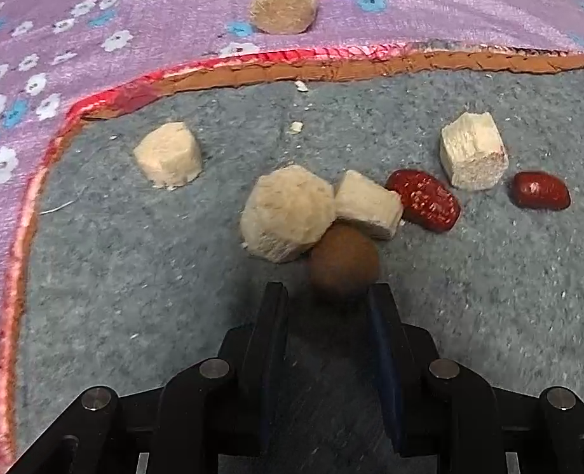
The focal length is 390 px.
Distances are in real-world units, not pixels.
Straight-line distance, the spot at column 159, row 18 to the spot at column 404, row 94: 0.174 m.
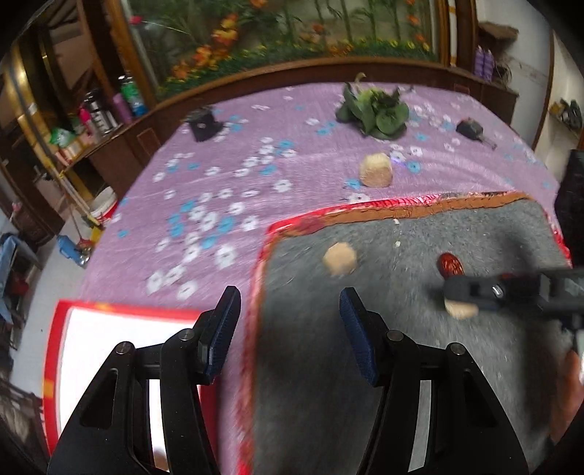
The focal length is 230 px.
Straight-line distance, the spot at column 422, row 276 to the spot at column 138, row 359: 0.198 m.
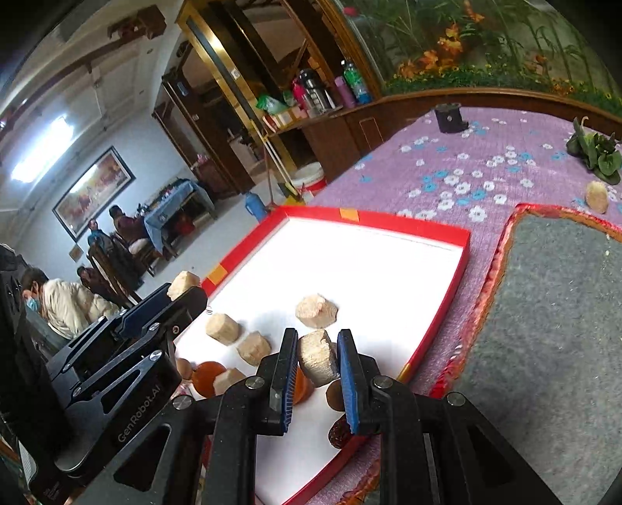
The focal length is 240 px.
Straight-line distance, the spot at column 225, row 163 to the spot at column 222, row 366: 3.788 m.
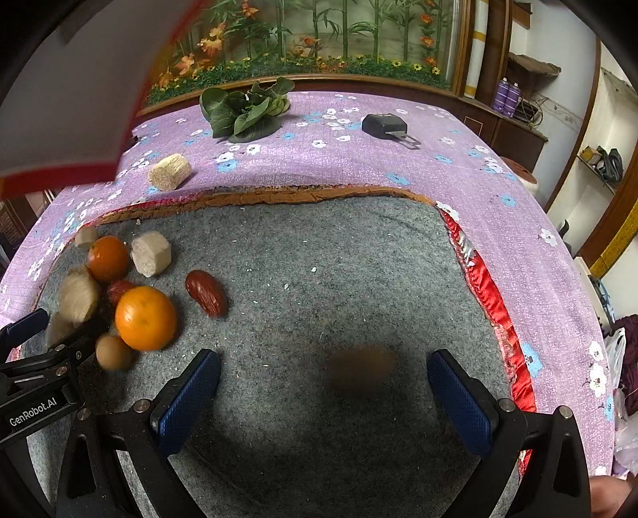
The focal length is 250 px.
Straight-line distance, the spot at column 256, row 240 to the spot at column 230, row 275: 0.031 m.
